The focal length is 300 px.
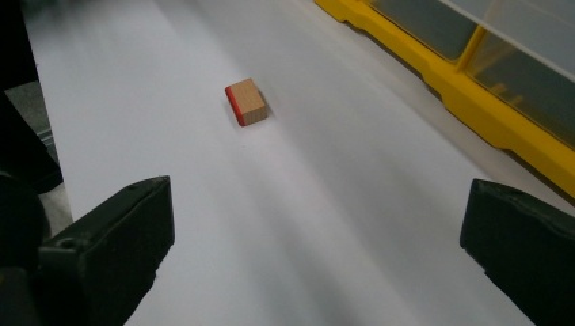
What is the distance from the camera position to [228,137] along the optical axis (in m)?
0.24

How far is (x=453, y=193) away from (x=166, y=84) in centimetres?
25.6

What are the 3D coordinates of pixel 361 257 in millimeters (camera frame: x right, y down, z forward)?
(47, 60, 186)

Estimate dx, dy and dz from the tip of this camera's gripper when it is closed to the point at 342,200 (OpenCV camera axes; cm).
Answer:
(3.0, 2.0, 9.4)

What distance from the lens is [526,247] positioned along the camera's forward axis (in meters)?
0.07

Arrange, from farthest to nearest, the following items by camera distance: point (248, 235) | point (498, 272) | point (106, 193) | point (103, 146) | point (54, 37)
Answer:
point (54, 37), point (103, 146), point (106, 193), point (248, 235), point (498, 272)

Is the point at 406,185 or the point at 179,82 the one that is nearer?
the point at 406,185

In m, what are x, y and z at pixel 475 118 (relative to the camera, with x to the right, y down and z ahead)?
(0.142, -0.033, 0.221)

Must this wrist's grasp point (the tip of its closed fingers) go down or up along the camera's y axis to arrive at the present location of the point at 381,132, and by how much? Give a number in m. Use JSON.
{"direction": "up", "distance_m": 0.031}

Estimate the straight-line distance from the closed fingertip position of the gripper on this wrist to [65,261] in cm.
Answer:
7.8

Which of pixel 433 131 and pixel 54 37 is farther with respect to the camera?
pixel 54 37

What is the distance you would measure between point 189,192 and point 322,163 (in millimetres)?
100

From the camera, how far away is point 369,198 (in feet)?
0.67

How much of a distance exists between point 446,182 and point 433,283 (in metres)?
0.07

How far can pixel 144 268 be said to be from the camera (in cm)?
7.2

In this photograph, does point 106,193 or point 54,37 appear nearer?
point 106,193

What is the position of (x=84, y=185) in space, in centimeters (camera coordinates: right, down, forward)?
(-15.3, 1.7, 22.2)

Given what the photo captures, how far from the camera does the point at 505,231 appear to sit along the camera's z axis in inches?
2.87

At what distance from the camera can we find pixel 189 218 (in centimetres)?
20.5

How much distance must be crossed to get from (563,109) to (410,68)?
4.62 inches

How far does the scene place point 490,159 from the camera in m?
0.22

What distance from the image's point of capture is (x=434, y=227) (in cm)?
19.3

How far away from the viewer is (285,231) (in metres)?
0.20

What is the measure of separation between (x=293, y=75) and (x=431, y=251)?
0.598ft

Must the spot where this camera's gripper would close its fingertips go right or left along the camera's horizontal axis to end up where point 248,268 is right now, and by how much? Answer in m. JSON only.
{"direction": "left", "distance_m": 0.033}

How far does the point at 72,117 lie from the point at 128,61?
0.249 feet

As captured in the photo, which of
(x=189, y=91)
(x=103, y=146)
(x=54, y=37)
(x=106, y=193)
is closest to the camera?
(x=106, y=193)
